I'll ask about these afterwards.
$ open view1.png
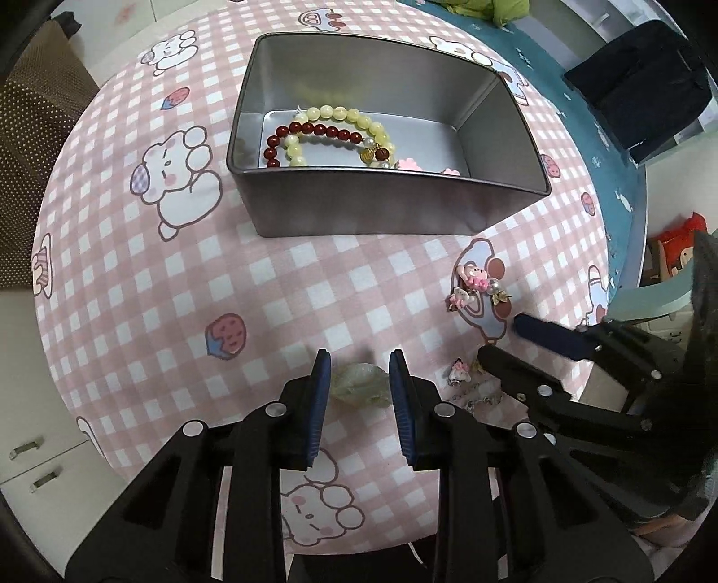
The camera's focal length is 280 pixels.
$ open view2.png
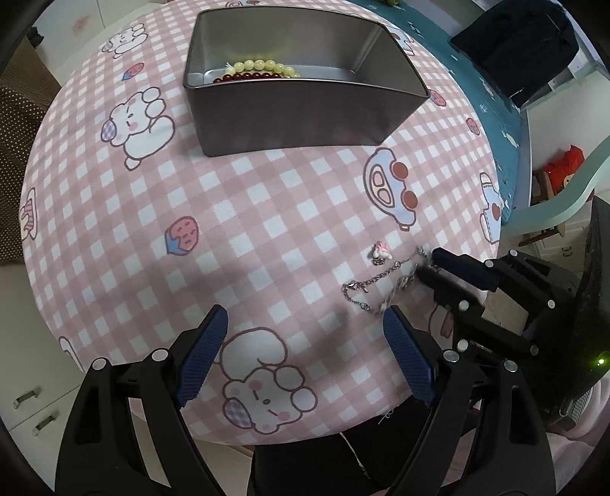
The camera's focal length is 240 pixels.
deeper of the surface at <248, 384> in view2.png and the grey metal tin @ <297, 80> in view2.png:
surface at <248, 384> in view2.png
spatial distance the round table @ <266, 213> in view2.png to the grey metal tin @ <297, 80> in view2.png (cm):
8
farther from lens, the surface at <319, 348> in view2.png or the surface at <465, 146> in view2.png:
surface at <465, 146> in view2.png
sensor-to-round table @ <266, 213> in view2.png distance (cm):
15
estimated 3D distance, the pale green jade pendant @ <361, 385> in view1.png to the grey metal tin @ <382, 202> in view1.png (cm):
9
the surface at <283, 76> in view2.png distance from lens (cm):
16
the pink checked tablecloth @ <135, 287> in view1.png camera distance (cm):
12
